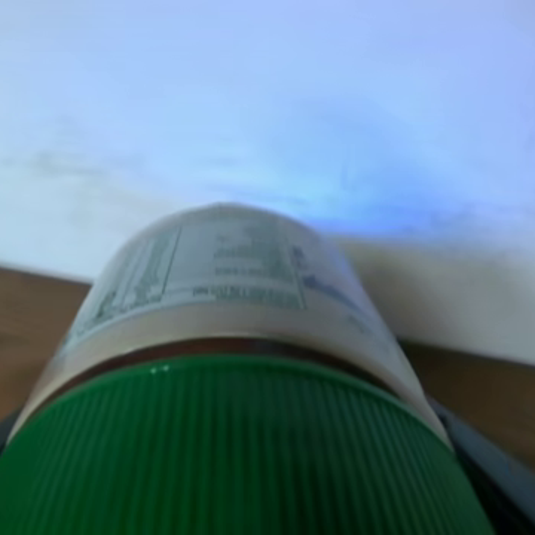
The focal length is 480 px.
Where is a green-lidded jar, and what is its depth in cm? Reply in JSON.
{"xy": [238, 443], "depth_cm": 5.0}
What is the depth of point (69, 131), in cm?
31.0
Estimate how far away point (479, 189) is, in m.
0.26
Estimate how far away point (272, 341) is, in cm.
6.4
